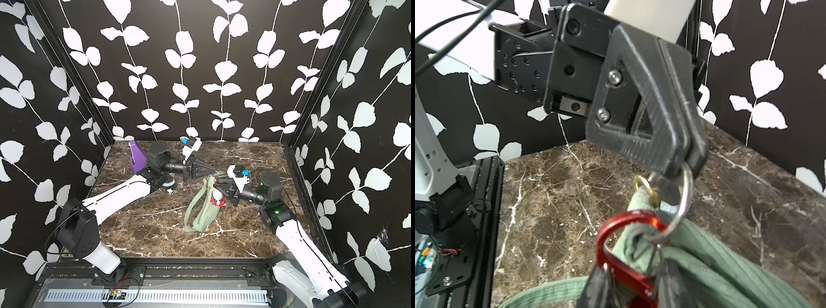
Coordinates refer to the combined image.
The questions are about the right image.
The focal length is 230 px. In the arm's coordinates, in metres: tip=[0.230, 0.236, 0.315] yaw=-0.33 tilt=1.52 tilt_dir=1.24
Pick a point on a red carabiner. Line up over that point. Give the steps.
Red carabiner: at (618, 221)
Where the gripper would land: (632, 268)
Gap right in the image ≈ -0.006 m
Gap up in the image ≈ 0.011 m
Image right, in the arm's axes = (cos(yaw), sin(yaw)) = (cos(-0.33), sin(-0.33)) = (0.946, -0.324)
Image up, in the arm's axes = (-sin(yaw), cos(yaw)) = (0.324, 0.946)
Move = gap right × image right + gap up × image up = -0.006 × (0.946, -0.324) + 0.011 × (0.324, 0.946) = (-0.002, 0.012) m
New position = tip + move = (0.230, 0.236) + (-0.002, 0.012) = (0.228, 0.248) m
Distance to move = √((-0.002)² + 0.012²) = 0.012 m
Lined up already (within 0.02 m)? 0.012 < 0.02, so yes
